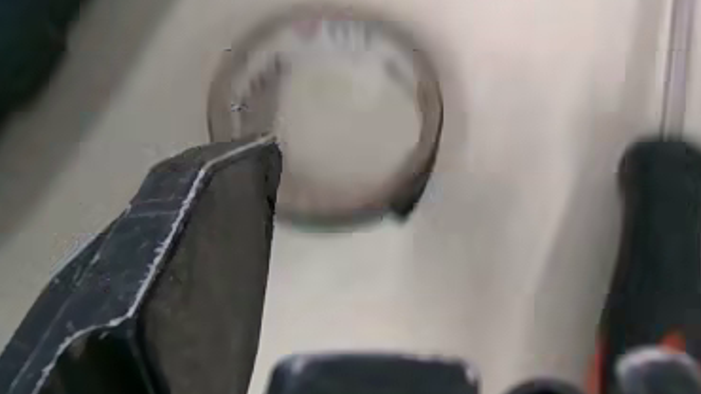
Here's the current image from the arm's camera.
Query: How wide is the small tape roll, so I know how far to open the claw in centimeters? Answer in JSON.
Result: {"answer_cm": 4.9}
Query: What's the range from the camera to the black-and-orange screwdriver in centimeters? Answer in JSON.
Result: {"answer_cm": 15.7}
